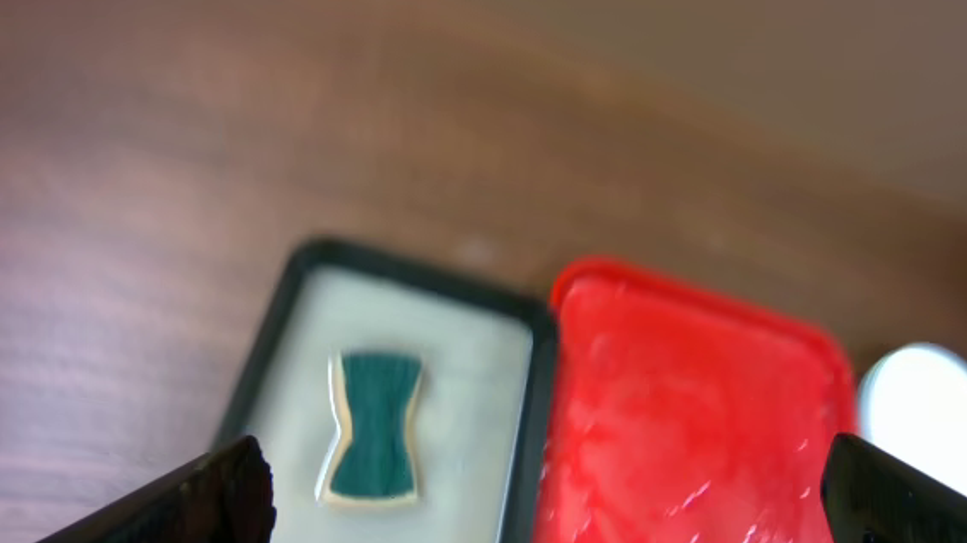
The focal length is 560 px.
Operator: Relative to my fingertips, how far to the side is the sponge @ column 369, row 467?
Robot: Something like 10.3 cm to the left.
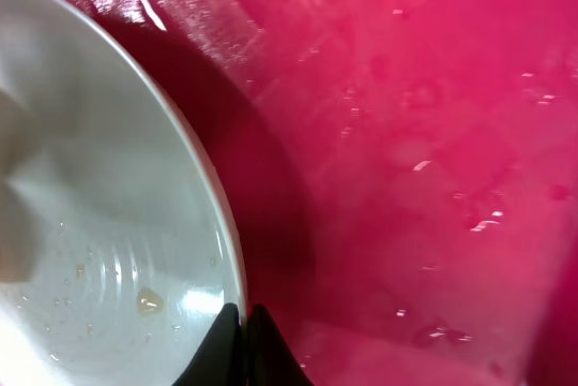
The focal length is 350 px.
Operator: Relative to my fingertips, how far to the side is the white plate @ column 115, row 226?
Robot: Something like 4.2 cm to the left.
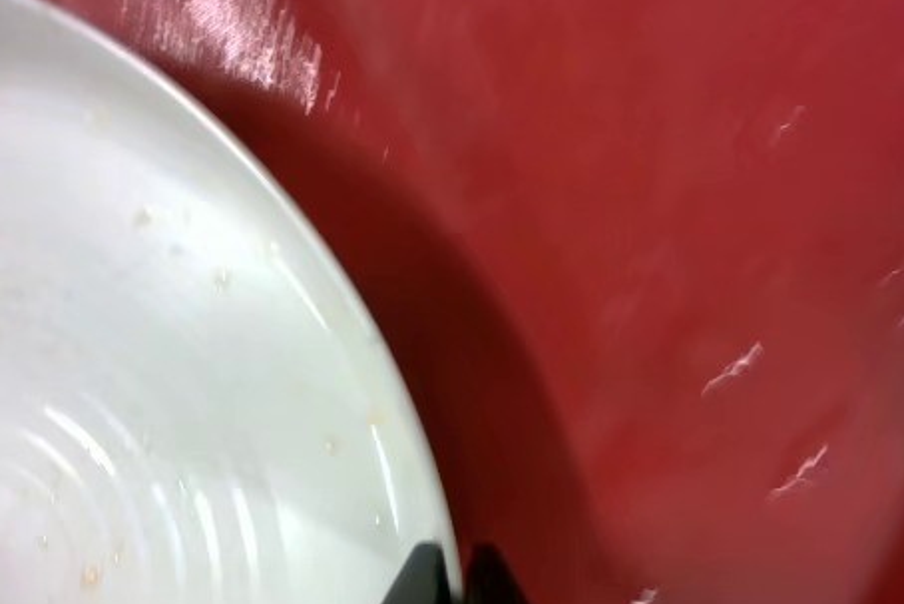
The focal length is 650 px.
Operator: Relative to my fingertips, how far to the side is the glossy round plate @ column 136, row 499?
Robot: Something like 5.6 cm to the left.
